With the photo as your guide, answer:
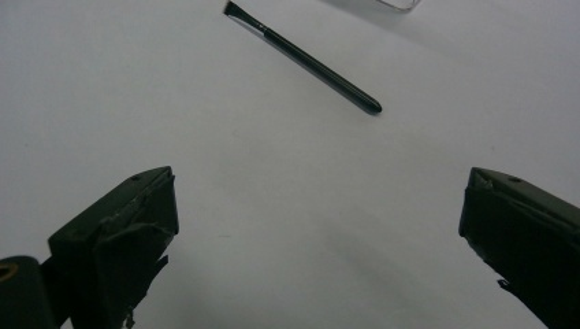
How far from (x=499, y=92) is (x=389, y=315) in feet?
0.500

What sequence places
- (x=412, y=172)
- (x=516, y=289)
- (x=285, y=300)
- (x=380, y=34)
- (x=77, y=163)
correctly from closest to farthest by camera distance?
(x=516, y=289) < (x=285, y=300) < (x=412, y=172) < (x=77, y=163) < (x=380, y=34)

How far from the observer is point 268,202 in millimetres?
172

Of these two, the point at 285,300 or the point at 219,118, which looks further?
the point at 219,118

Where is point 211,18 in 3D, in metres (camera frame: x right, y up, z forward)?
(-0.062, 0.115, 0.235)

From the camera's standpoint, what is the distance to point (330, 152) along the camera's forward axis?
180 mm

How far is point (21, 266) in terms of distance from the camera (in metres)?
0.058

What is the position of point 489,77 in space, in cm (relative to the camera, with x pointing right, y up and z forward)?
(13.0, 5.6, 19.2)

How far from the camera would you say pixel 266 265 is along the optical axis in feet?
0.518

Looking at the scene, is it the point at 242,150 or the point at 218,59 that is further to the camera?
the point at 218,59

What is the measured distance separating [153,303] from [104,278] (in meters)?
0.112

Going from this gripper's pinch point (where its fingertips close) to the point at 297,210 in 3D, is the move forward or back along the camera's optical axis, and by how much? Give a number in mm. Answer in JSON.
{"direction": "forward", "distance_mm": 56}

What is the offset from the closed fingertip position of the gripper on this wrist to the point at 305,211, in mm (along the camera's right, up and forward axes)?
(0, -20, 55)

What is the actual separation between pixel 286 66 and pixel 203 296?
0.154 m

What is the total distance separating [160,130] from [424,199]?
16.9 cm

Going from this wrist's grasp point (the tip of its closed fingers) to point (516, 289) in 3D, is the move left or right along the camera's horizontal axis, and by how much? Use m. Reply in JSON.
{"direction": "right", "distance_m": 0.047}

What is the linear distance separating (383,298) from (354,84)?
0.130m

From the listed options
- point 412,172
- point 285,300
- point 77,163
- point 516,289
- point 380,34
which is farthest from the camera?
point 380,34

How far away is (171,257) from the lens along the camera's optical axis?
6.46 inches

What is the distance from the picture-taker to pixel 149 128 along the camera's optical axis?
19.9 cm

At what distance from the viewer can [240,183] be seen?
0.178 metres

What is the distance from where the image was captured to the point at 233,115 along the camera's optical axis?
197mm

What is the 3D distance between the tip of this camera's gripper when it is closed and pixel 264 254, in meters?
0.067

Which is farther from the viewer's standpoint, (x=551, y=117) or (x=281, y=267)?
(x=551, y=117)

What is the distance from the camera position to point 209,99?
0.204m

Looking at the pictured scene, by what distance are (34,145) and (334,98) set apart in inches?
8.11

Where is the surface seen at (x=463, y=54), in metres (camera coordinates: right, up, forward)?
(0.118, 0.075, 0.201)
